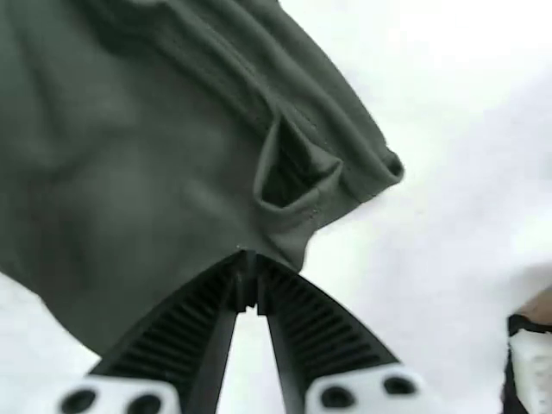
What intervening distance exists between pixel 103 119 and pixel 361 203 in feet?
0.40

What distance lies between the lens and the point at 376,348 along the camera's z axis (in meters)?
0.09

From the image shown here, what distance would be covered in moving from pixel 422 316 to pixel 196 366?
0.532 ft

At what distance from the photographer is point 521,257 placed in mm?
196

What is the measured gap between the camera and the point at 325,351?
0.286 feet

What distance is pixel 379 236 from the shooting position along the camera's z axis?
7.57 inches

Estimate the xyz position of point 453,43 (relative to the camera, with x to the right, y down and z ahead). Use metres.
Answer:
(0.071, -0.065, 0.156)

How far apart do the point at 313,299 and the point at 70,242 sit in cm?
14.0

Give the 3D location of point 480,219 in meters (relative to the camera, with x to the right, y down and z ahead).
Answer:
(0.099, 0.006, 0.188)

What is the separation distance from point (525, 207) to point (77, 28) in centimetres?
21.1

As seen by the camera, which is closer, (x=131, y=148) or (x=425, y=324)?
(x=131, y=148)

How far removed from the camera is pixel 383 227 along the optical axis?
190mm

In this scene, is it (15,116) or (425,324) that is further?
(425,324)

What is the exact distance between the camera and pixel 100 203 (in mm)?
181

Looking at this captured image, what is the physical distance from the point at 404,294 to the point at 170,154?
13.8 cm

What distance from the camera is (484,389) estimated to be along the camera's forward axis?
23.2cm

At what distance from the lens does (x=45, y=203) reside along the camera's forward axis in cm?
18.2

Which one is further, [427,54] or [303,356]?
[427,54]

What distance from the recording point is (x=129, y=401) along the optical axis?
0.07 metres

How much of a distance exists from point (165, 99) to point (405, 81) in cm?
10.2

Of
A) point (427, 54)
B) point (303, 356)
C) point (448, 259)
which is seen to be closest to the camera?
point (303, 356)

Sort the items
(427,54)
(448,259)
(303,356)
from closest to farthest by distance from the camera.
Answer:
(303,356) → (427,54) → (448,259)

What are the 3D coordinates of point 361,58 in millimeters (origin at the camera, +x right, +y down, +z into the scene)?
(35, -60, 158)
